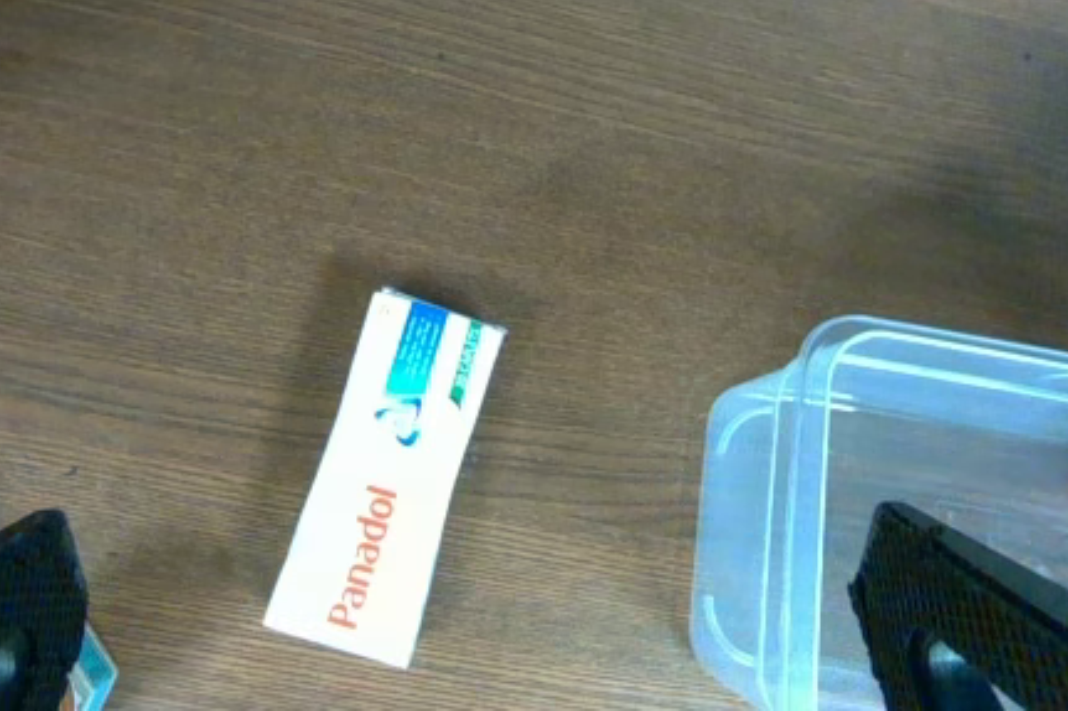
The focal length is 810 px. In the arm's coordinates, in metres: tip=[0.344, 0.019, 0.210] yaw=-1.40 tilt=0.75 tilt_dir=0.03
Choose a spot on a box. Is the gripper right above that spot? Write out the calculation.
Box: at (353, 588)
Going straight down, the gripper lands at: (403, 518)
Gap right in the picture ≈ -0.016 m
Gap up in the picture ≈ -0.023 m
Picture right, in the arm's axes = (cos(yaw), sin(yaw)) = (cos(-1.40), sin(-1.40)) = (0.170, -0.985)
Picture up, in the arm's axes = (-sin(yaw), cos(yaw)) = (0.985, 0.170)
Move = gap right × picture right + gap up × picture up = -0.016 × (0.170, -0.985) + (-0.023) × (0.985, 0.170) = (-0.025, 0.012) m
Target = tip + move = (0.344, 0.019) + (-0.025, 0.012) = (0.319, 0.031) m
Distance to move = √((-0.025)² + 0.012²) = 0.028 m
Lined up (within 0.02 m)? 0.028 ≥ 0.02, so no
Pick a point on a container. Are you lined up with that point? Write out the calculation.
Container: at (975, 427)
Going straight down, the gripper lands at: (403, 518)
Gap right in the picture ≈ 0.247 m
Gap up in the picture ≈ 0.039 m
Picture right, in the arm's axes = (cos(yaw), sin(yaw)) = (cos(-1.40), sin(-1.40)) = (0.170, -0.985)
Picture up, in the arm's axes = (-sin(yaw), cos(yaw)) = (0.985, 0.170)
Move = gap right × picture right + gap up × picture up = 0.247 × (0.170, -0.985) + 0.039 × (0.985, 0.170) = (0.080, -0.237) m
Target = tip + move = (0.344, 0.019) + (0.080, -0.237) = (0.424, -0.218) m
Distance to move = √(0.080² + (-0.237)²) = 0.250 m
Lined up (within 0.02 m)? 0.250 ≥ 0.02, so no
